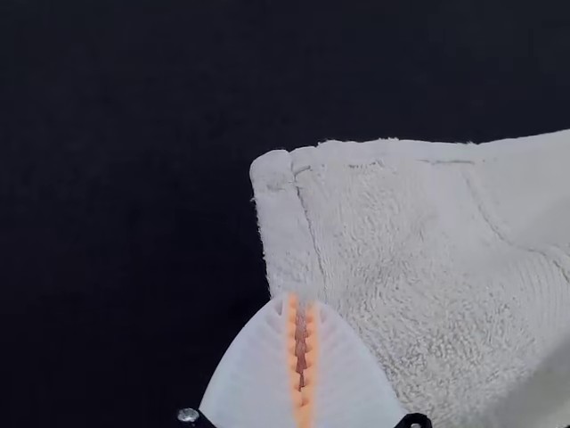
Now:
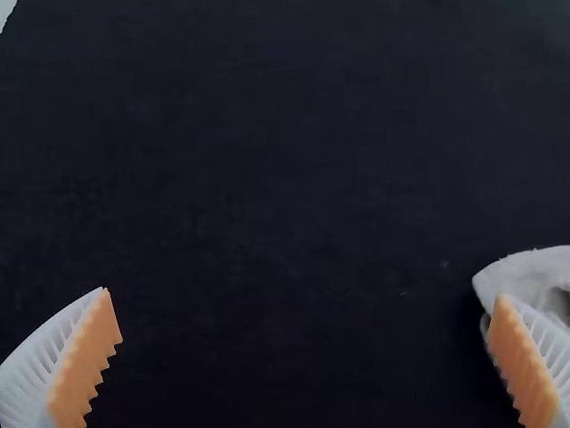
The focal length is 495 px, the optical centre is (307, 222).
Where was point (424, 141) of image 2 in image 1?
[353, 92]
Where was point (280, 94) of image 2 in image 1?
[147, 83]
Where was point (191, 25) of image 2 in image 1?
[37, 20]
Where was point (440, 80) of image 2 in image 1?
out of view
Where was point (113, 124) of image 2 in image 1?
out of view
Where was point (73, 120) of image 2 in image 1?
out of view
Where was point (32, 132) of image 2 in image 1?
out of view
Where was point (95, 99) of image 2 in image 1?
out of view
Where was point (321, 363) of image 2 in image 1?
out of view
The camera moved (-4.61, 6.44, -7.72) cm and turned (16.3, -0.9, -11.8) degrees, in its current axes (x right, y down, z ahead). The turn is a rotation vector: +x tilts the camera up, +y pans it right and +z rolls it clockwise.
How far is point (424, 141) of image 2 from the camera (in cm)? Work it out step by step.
Match in image 1: (353, 92)
Lens distortion: small
Corrected for the turn = (353, 92) rotated by (-16.3, 0.9, 11.8) degrees = (370, 247)
Shift in y = 247 - 141 = 106 px
Pixels from centre = 247 - 222 = 25 px
Depth = (focal length * move down - pixels from centre * move ahead) / shift = (495 * 6.44 - 25 * (-7.72)) / 106 = (3187.8 - (-193)) / 106 = 3380.8 / 106 = 31.9 cm
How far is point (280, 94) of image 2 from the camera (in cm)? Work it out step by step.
Match in image 1: (147, 83)
Lens distortion: too large to triangulate
Depth by eye ~ 30.2 cm
